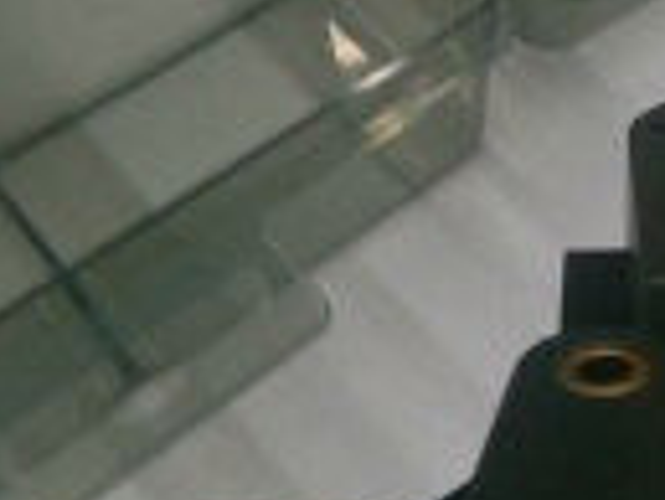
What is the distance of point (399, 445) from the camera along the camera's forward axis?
0.166 m

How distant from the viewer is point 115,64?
18.9cm

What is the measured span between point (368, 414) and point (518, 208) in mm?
40

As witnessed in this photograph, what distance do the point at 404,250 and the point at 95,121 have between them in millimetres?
54

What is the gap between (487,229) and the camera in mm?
179

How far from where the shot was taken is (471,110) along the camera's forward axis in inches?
6.65

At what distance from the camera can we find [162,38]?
19.1 centimetres

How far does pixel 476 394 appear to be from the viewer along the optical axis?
0.168 metres

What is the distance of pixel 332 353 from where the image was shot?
173 mm

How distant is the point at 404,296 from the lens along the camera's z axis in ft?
0.575

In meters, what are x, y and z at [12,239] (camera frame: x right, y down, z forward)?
(-0.046, -0.002, 0.185)

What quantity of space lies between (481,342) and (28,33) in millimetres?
79

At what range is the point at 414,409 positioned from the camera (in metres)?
0.168

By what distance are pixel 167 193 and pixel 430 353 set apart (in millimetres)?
49

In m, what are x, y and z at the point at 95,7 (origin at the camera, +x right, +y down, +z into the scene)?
(-0.034, -0.036, 0.176)

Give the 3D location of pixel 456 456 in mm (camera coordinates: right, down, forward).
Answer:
(18, 29, 164)

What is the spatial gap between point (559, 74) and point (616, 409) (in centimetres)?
13.2
